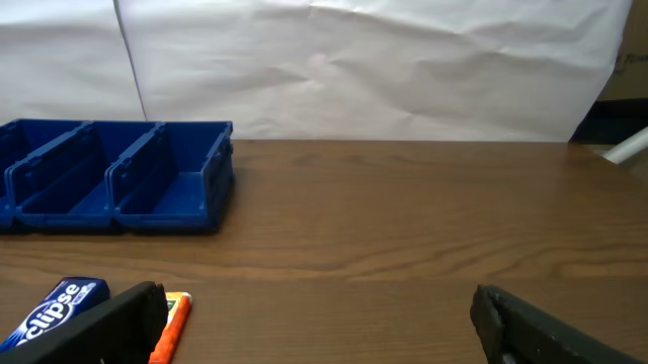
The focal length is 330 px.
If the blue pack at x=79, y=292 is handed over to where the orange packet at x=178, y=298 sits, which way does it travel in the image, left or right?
Right.
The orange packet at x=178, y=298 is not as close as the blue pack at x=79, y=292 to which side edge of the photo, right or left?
Left.
